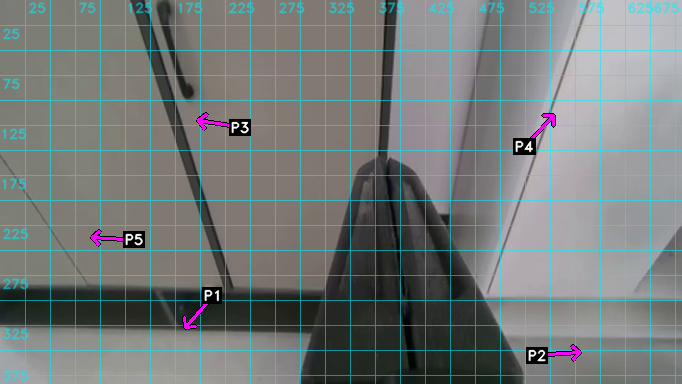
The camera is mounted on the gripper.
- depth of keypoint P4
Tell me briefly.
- 388mm or so.
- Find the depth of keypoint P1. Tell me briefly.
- About 639mm from the camera.
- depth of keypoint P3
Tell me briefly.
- Estimated at 405mm.
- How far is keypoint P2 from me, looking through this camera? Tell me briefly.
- Roughly 602mm from the viewpoint.
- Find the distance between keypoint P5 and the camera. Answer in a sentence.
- It's about 515mm away.
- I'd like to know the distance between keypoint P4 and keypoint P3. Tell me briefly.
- Close to 339mm.
